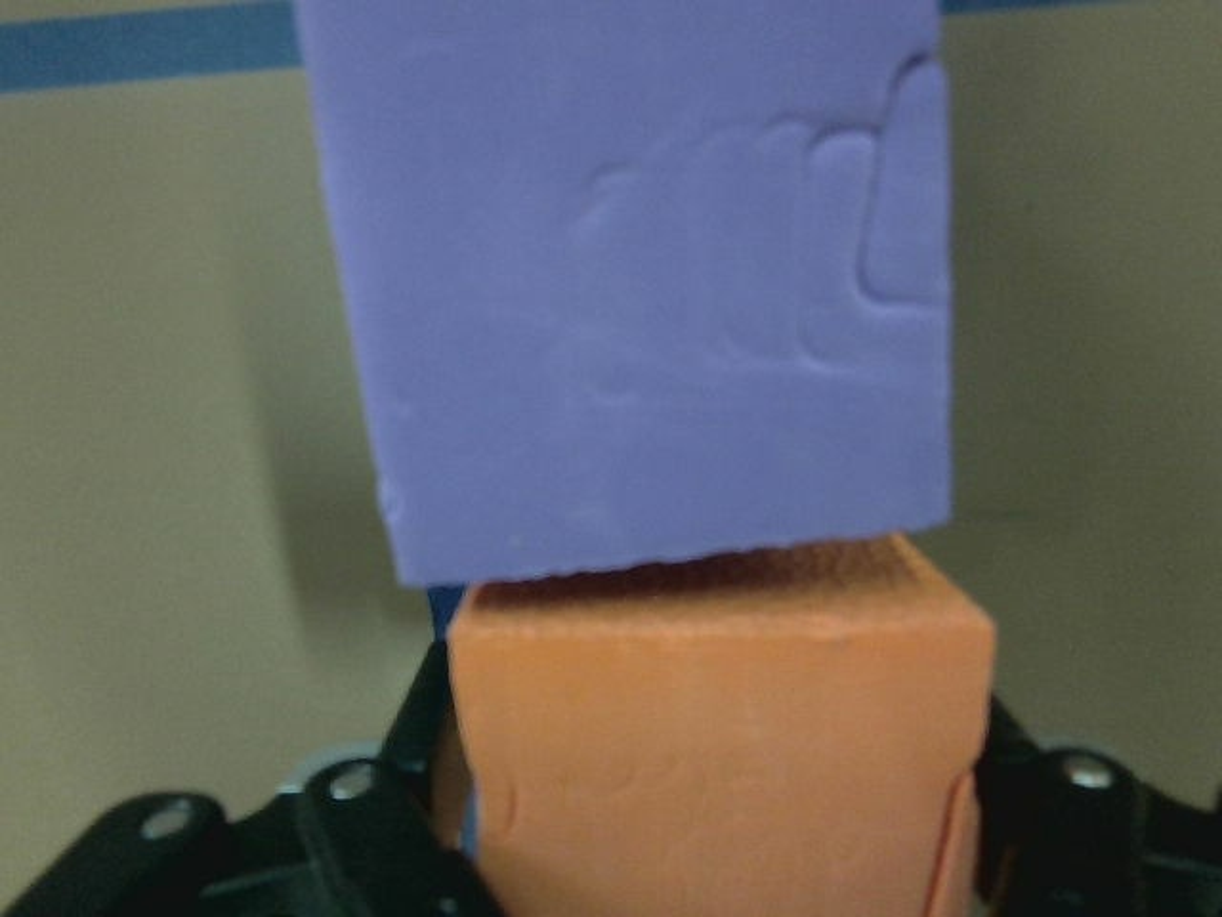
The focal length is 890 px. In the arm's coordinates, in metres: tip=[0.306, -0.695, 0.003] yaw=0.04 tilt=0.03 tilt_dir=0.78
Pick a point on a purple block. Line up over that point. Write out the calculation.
Purple block: pixel (650, 287)
Going straight down, the gripper lands at: (690, 672)
Gap right in the image ≈ -0.007 m
Gap up in the image ≈ 0.068 m
Image right, in the arm's axes = (cos(yaw), sin(yaw)) = (cos(0.04), sin(0.04)) = (0.999, 0.040)
Image up, in the arm's axes = (-sin(yaw), cos(yaw)) = (-0.040, 0.999)
Move = gap right × image right + gap up × image up = -0.007 × (0.999, 0.040) + 0.068 × (-0.040, 0.999) = (-0.010, 0.068) m
New position = tip + move = (0.306, -0.695) + (-0.010, 0.068) = (0.296, -0.627) m
Length of the move = √((-0.010)² + 0.068²) = 0.069 m
Lined up already (within 0.02 m)? 0.069 ≥ 0.02, so no
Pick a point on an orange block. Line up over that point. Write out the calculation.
Orange block: pixel (726, 747)
Going straight down, the gripper lands at: (690, 672)
Gap right in the image ≈ 0.001 m
Gap up in the image ≈ 0.018 m (measured parallel to the ground, though from here the point appears below the landing spot)
Image right, in the arm's axes = (cos(yaw), sin(yaw)) = (cos(0.04), sin(0.04)) = (0.999, 0.040)
Image up, in the arm's axes = (-sin(yaw), cos(yaw)) = (-0.040, 0.999)
Move = gap right × image right + gap up × image up = 0.001 × (0.999, 0.040) + 0.018 × (-0.040, 0.999) = (0.000, 0.018) m
New position = tip + move = (0.306, -0.695) + (0.000, 0.018) = (0.306, -0.677) m
Length of the move = √(0.000² + 0.018²) = 0.018 m
Lined up already (within 0.02 m)? 0.018 < 0.02, so yes
